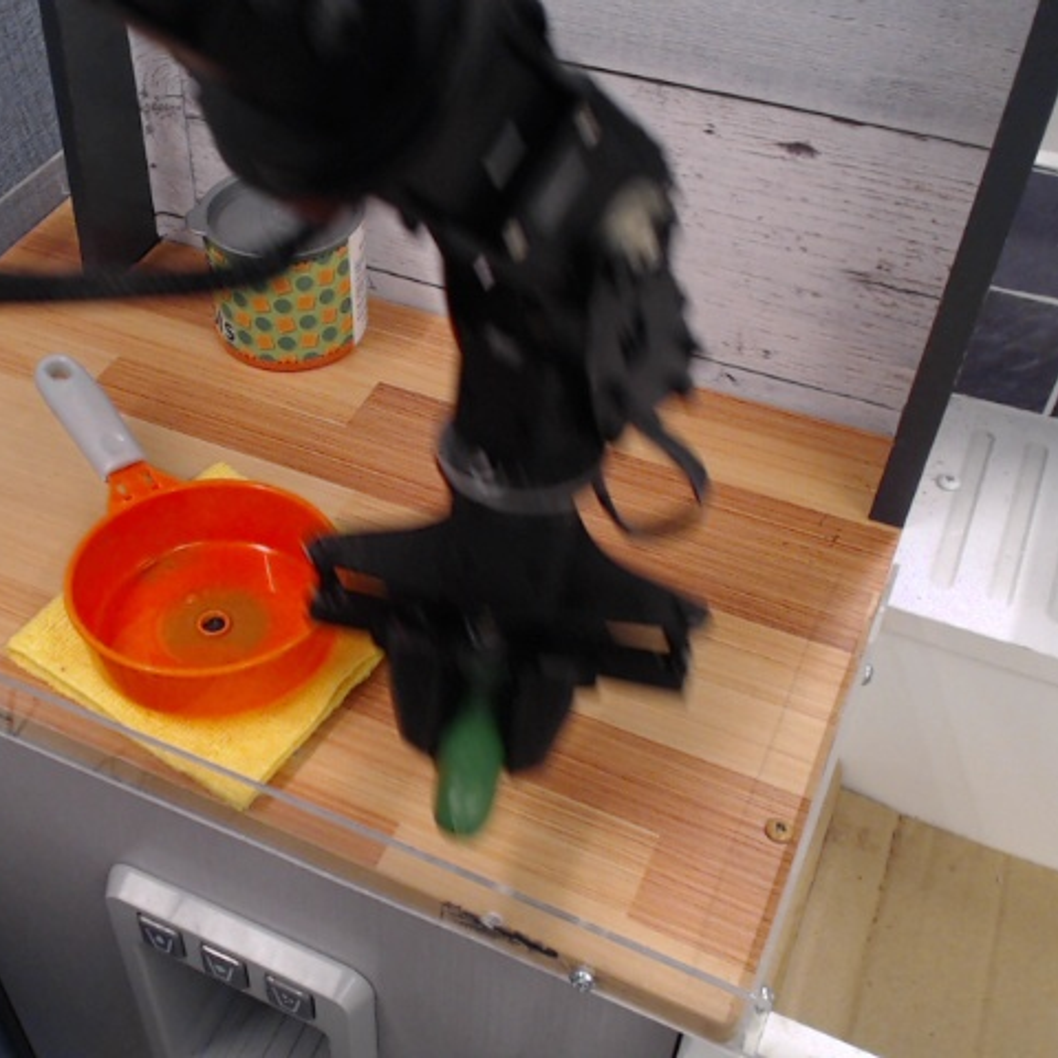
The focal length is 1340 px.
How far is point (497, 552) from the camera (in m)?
0.32
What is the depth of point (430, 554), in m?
0.35
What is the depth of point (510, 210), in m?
0.23
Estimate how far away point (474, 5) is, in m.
0.18
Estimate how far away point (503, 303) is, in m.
0.29
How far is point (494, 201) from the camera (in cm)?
22.5
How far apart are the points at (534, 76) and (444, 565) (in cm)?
15.4
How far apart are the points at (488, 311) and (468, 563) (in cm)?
6.6
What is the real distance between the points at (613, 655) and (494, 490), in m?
0.07
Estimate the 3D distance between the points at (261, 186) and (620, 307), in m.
0.09
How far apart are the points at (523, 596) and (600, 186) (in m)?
0.12
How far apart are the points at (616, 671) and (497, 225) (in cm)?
15.6
